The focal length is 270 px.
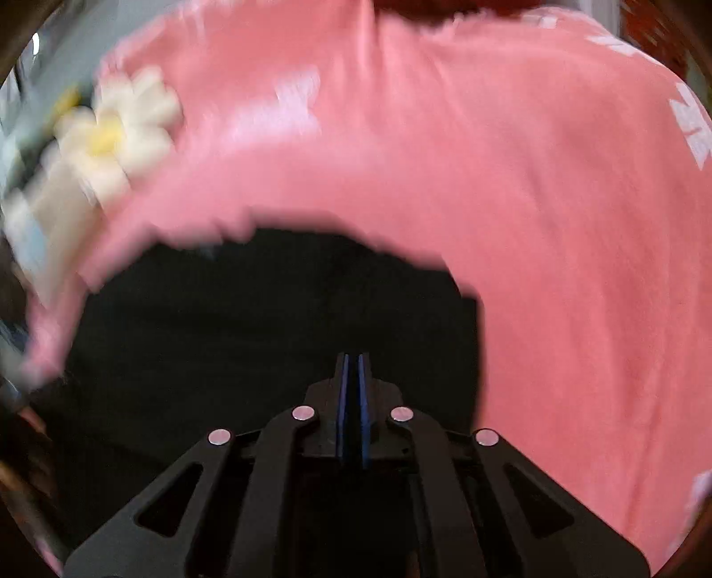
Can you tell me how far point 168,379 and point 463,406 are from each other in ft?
0.561

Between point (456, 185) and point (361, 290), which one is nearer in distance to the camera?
point (361, 290)

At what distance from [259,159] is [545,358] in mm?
363

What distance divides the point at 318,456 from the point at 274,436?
13 mm

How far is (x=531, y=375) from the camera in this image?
0.463ft

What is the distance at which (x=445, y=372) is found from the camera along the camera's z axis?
138mm

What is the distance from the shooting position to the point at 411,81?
0.374 m

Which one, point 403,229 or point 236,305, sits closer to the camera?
point 236,305

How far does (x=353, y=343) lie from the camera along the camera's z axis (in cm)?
14.8

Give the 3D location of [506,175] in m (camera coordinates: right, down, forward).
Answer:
(0.161, -0.121, 0.245)

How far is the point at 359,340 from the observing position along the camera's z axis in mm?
149

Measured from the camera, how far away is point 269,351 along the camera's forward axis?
14.4cm

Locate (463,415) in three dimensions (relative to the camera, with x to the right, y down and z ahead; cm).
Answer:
(5.6, 6.7, 12.6)

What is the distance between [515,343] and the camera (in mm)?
154

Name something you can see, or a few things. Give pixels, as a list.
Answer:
- black garment [266,334]

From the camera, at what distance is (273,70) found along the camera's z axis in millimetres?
479

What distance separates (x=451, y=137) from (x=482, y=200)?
0.134 m

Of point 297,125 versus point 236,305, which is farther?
point 297,125
